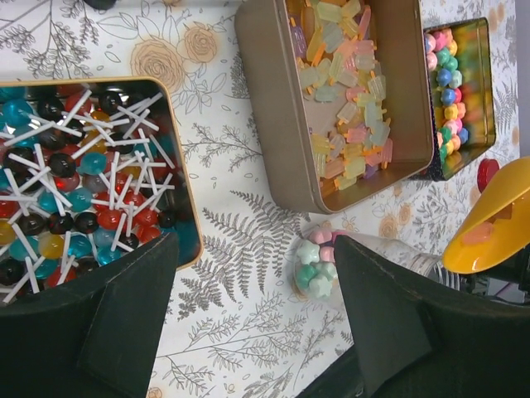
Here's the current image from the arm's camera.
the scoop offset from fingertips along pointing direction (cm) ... 7
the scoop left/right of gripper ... right
